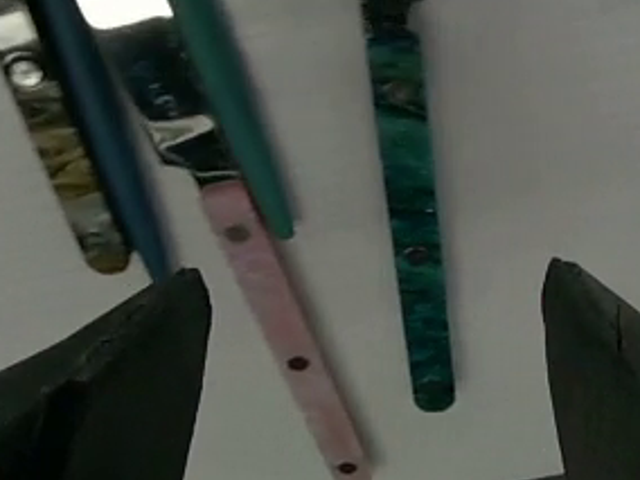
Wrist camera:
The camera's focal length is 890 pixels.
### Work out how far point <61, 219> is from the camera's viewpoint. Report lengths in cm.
23

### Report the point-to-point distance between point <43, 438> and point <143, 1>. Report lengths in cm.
12

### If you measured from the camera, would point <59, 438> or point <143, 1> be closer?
point <59, 438>

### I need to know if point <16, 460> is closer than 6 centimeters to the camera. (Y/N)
N

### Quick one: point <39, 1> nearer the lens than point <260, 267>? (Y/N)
Y

